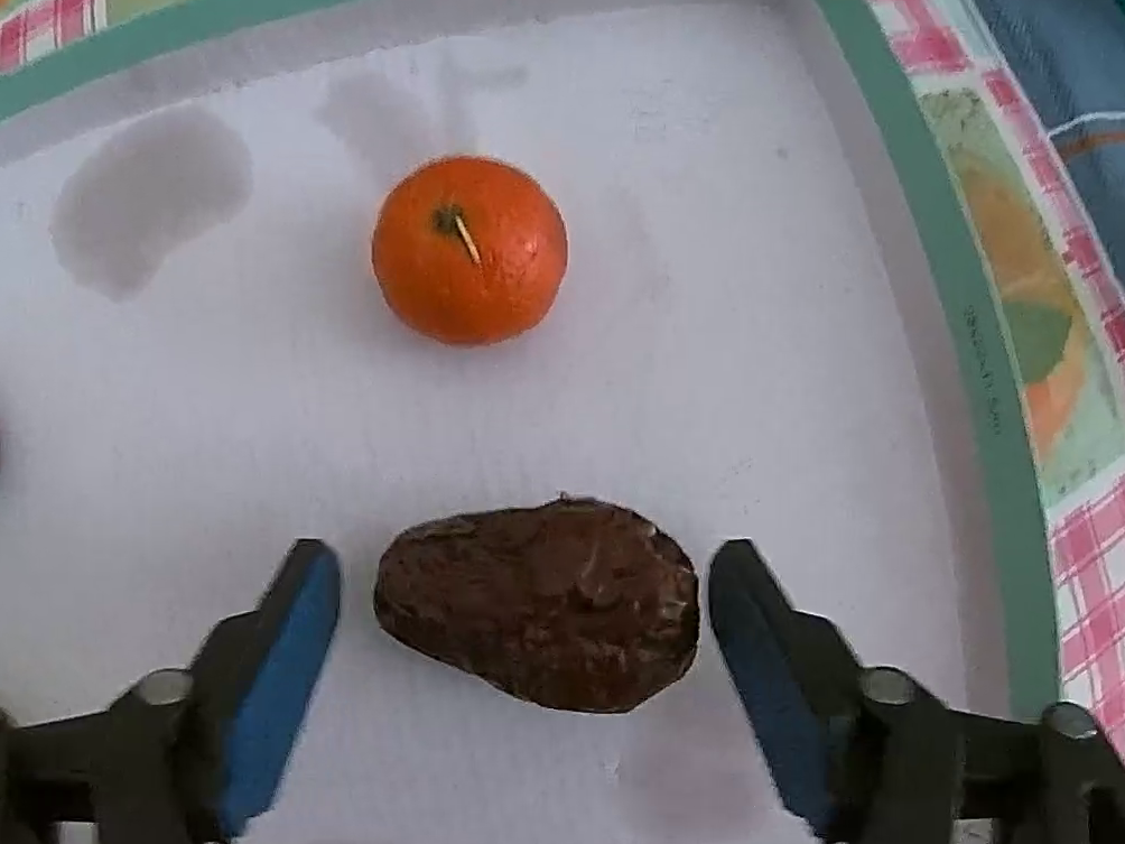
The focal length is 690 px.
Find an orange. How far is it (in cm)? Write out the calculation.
Location: (468, 244)
Edge pixels: (378, 221), (560, 281)
Span in the image = sqrt((560 - 378)^2 + (281 - 221)^2) = 192 px
True span ≈ 3.5 cm
Depth = focal length * true span / span in the image = 690 * 3.5 / 192 = 12.6 cm
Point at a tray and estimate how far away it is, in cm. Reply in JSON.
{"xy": [132, 229], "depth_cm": 15.0}
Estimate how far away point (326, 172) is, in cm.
15.2
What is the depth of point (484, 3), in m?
0.152
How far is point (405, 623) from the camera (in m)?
0.115
